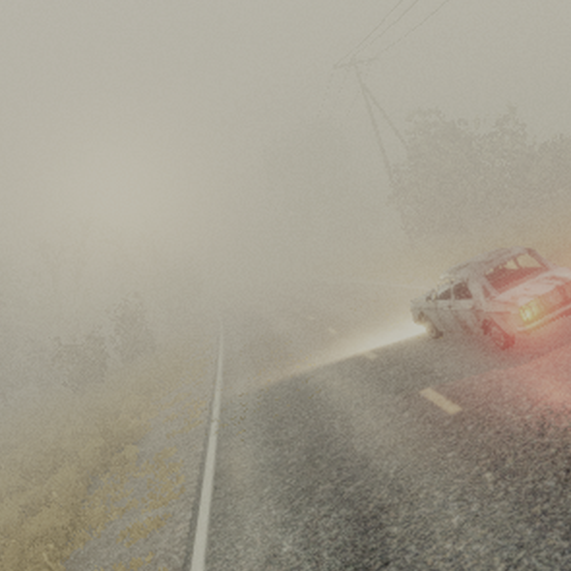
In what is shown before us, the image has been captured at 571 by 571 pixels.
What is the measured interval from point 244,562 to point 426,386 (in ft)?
13.5

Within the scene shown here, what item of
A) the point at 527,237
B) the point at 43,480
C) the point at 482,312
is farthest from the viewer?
the point at 527,237

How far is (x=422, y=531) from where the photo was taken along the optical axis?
5.83 meters

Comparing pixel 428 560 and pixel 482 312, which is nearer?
pixel 428 560

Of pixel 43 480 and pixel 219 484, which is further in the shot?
pixel 43 480

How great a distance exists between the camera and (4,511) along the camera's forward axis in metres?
13.0

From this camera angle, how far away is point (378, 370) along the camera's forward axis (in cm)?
1207

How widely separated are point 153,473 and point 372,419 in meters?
5.02

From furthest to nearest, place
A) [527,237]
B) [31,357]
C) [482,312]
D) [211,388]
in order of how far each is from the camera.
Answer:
1. [31,357]
2. [527,237]
3. [211,388]
4. [482,312]

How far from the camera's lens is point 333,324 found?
789 inches

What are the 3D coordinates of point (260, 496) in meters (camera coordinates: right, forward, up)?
(-0.26, 8.64, -2.78)

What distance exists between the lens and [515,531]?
202 inches

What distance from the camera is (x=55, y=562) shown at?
9901 mm

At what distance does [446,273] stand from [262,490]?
16.4 feet

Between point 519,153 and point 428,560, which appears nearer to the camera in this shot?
point 428,560

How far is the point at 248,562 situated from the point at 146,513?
418cm

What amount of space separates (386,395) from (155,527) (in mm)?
3966

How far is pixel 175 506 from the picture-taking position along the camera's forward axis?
1039 cm

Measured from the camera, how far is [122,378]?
2909cm

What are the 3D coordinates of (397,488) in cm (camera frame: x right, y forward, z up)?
(128, 689, -221)

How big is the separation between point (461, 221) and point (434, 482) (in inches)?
1093

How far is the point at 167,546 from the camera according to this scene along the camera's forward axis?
891cm
